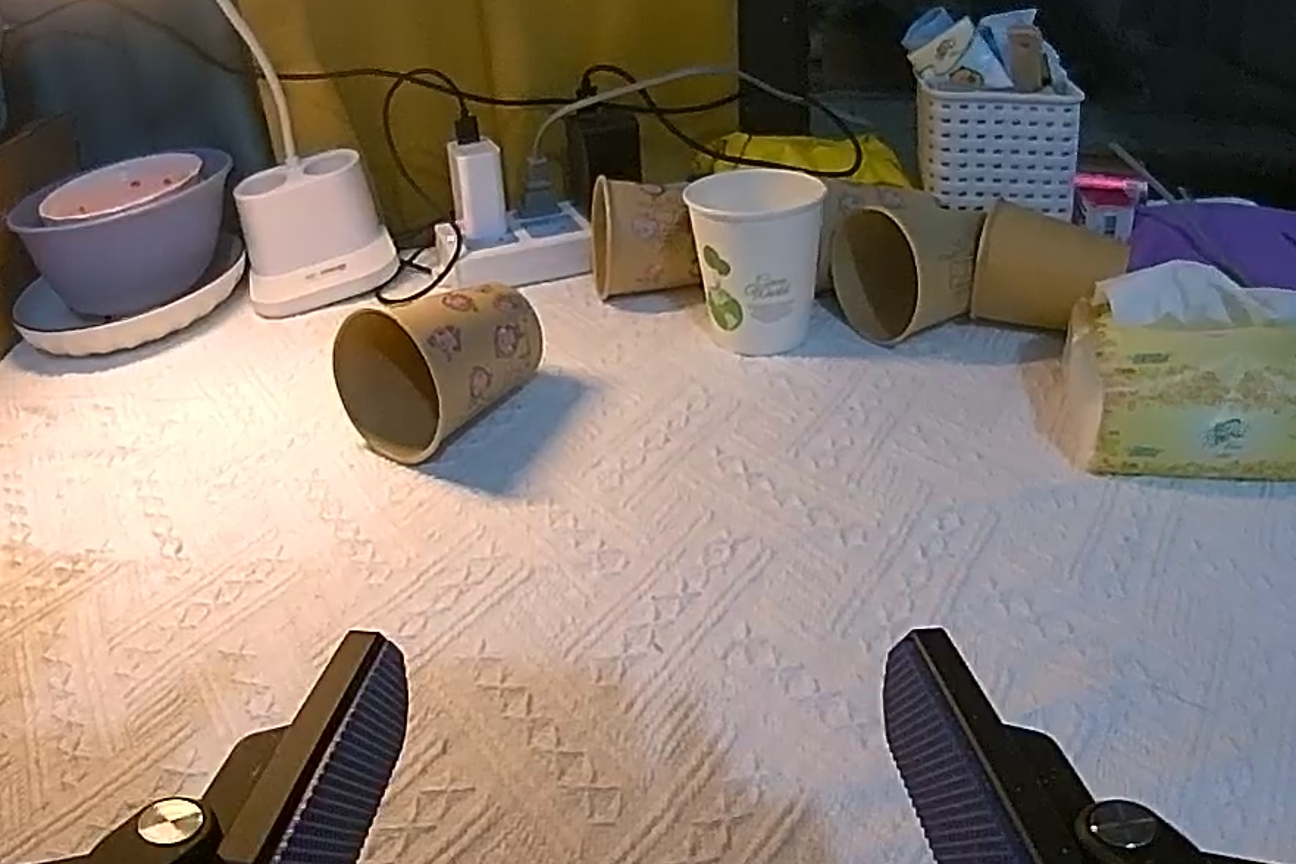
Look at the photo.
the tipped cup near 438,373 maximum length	100 millimetres
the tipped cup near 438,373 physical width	64 millimetres
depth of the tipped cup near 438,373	370 millimetres
